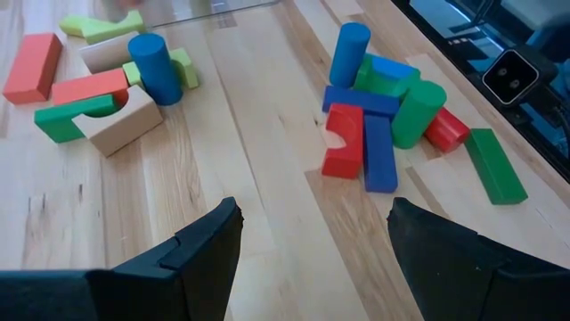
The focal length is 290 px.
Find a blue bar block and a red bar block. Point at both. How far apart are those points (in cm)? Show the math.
Blue bar block: pixel (147, 45), depth ≈ 24.4 cm
Red bar block: pixel (446, 134), depth ≈ 26.0 cm
Difference in the image plane ≈ 27.4 cm
Depth difference = 26.0 − 24.4 = 1.6 cm
Straight-line distance = √(difference in the image plane² + depth difference²) = √(27.4² + 1.6²) = 27.4 cm
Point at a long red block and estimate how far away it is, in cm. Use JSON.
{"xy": [34, 66], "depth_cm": 28.5}
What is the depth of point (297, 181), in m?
0.25
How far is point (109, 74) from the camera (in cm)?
26.5
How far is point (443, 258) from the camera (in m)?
0.07
